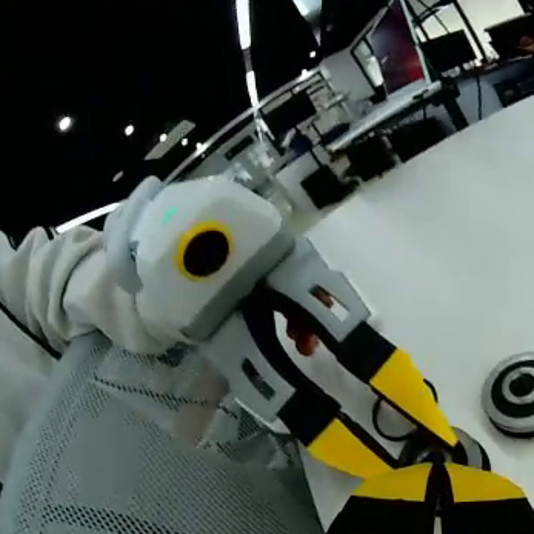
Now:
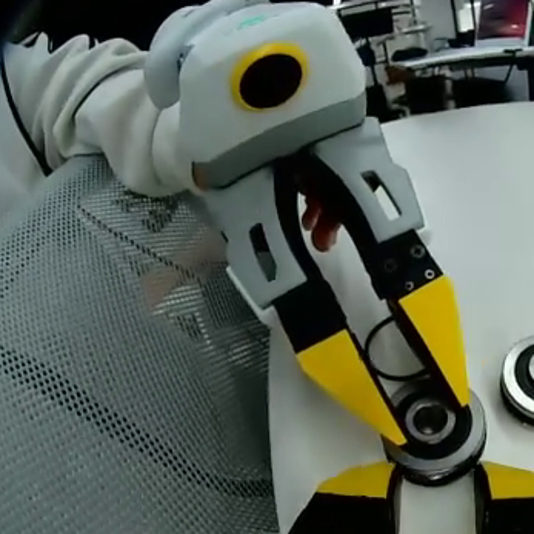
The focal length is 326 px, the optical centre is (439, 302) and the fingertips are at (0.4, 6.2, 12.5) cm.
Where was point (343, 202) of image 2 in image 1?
[304, 317]
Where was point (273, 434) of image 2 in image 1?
[322, 517]
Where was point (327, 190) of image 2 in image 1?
[289, 310]
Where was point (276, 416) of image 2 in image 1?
[321, 501]
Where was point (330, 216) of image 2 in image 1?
[302, 328]
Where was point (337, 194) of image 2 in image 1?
[297, 312]
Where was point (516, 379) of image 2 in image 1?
[495, 405]
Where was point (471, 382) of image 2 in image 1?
[456, 422]
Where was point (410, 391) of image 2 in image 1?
[409, 447]
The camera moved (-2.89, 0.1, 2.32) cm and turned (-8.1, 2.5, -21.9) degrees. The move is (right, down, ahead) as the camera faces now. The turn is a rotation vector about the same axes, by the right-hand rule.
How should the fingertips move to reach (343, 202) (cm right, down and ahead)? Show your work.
Same point in image 1: (304, 317)
Lens distortion: too large to triangulate
Depth by eye ≈ 13.3 cm
Right of the camera ≈ -4.1 cm
Down from the camera ≈ -4.3 cm
From the fingertips = (right, down, depth) − fingertips = (-4.1, -4.3, 13.3) − (0.4, 6.2, 12.5) = (-4.5, -10.5, 0.8) cm
Between the fingers? no
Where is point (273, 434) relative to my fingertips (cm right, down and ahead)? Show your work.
Same point in image 1: (322, 517)
Lens distortion: too large to triangulate
Depth by eye ≈ 13.9 cm
Right of the camera ≈ -8.3 cm
Down from the camera ≈ 6.7 cm
From the fingertips = (right, down, depth) − fingertips = (-8.3, 6.7, 13.9) − (0.4, 6.2, 12.5) = (-8.7, 0.5, 1.4) cm
Between the fingers? no
